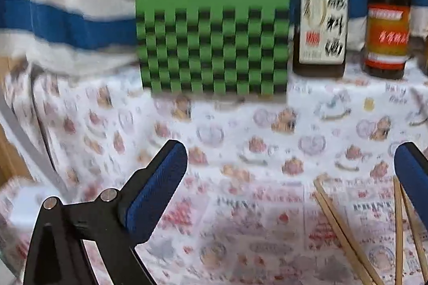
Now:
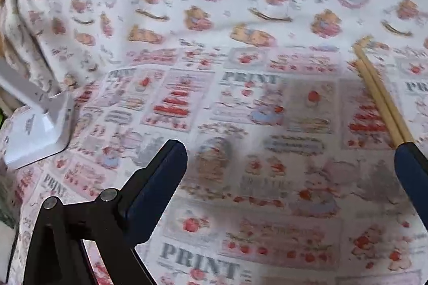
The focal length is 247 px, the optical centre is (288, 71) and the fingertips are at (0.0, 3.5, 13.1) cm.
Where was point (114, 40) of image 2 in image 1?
[124, 157]
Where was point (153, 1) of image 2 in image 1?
[163, 136]
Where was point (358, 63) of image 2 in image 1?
[315, 193]
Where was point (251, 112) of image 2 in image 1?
[238, 226]
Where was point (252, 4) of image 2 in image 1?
[239, 151]
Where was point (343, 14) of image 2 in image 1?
[305, 159]
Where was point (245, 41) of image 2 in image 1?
[232, 176]
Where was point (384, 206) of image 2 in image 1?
[335, 283]
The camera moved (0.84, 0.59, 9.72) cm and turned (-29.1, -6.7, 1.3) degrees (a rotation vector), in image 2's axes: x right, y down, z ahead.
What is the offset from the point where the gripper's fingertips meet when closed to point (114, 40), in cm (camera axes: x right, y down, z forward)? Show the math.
In image 1: (124, 157)
Lens distortion: large, but it mostly cancels out here
Corrected for the turn = (124, 157) rotated by (29.1, 6.7, -1.3) degrees = (169, 29)
Shift in x = 169 - 114 = 55 px
Pixels from centre = 169 - 288 = -119 px
Depth = (focal length * move right - pixels from centre * move ahead) / shift = (247 * 0.84 - (-119) * 9.72) / 55 = (207.48 - (-1156.68)) / 55 = 1364.16 / 55 = 24.8 cm
Right of the camera ≈ -21.4 cm
Down from the camera ≈ -3.8 cm
Offset = (right, down, depth) - fingertips = (-21.4, -3.8, 24.8) - (0.0, 3.5, 13.1) = (-21.4, -7.3, 11.7) cm
Between the fingers? no
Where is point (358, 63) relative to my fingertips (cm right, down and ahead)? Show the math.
In image 1: (315, 193)
Lens distortion: too large to triangulate
Estimated depth ≈ 23.8 cm
Right of the camera ≈ 6.9 cm
Down from the camera ≈ -0.8 cm
Offset = (right, down, depth) - fingertips = (6.9, -0.8, 23.8) - (0.0, 3.5, 13.1) = (6.9, -4.3, 10.7) cm
Between the fingers? no
